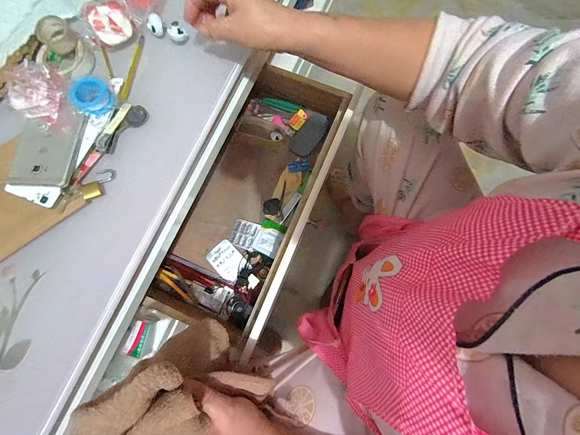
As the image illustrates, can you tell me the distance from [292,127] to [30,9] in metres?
0.435

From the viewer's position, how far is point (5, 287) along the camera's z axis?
1.046 ft

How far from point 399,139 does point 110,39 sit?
0.440 meters

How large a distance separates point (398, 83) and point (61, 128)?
41.9cm

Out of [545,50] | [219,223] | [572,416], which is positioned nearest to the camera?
[572,416]

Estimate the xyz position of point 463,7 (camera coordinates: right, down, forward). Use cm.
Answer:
(72.0, -87.2, 109.7)

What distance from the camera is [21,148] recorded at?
1.076 feet

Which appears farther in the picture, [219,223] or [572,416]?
[219,223]

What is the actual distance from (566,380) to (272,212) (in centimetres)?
44.1

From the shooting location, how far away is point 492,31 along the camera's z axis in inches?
9.94

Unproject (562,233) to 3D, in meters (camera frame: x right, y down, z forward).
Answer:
(0.168, 0.010, 0.163)

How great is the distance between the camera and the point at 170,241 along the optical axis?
1.694ft

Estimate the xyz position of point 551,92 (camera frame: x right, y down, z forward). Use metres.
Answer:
(0.202, -0.097, 0.204)

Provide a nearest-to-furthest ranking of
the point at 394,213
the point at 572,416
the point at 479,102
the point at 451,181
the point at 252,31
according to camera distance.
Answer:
the point at 572,416
the point at 479,102
the point at 252,31
the point at 451,181
the point at 394,213

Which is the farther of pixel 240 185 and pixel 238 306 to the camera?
pixel 240 185

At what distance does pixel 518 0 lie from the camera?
1.088m

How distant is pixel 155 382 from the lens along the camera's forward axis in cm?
22.1

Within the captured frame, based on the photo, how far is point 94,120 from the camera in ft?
1.106

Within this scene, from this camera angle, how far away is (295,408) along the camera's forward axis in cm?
34.1

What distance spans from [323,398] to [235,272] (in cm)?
25.1

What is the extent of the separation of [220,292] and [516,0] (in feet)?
5.247

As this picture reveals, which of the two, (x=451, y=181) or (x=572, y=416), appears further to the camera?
(x=451, y=181)

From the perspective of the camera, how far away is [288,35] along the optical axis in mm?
293
